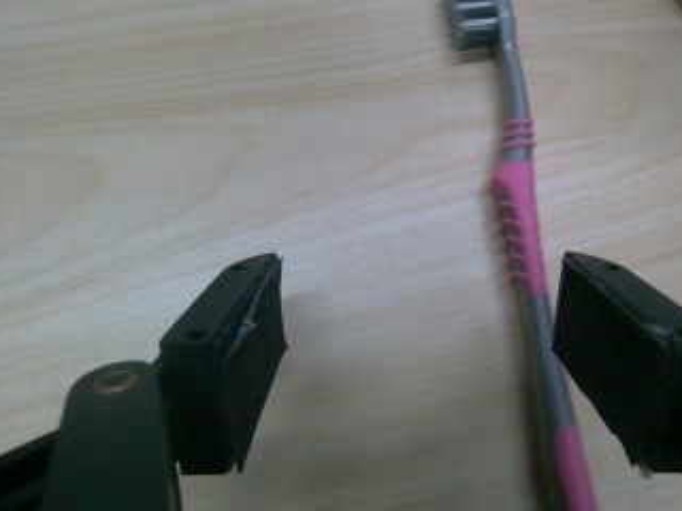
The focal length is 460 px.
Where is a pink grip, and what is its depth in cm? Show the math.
Location: (514, 175)
Edges: (511, 163), (525, 282)
Apparent size = √((525 - 511)² + (282 - 163)²) = 120 px
Actual size ≈ 3.2 cm
Depth = focal length · actual size / apparent size = 460 · 3.2 / 120 = 12.3 cm
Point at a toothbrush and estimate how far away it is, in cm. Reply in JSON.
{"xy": [482, 22], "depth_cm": 13.6}
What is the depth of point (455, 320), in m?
0.127
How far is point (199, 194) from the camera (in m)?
0.128
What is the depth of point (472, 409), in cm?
12.2
